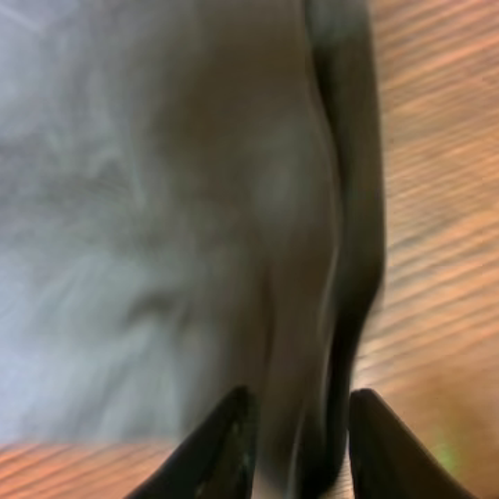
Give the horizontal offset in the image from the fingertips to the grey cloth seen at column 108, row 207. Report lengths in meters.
Left 0.067 meters
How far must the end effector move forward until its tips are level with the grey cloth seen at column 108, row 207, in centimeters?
7.5 centimeters
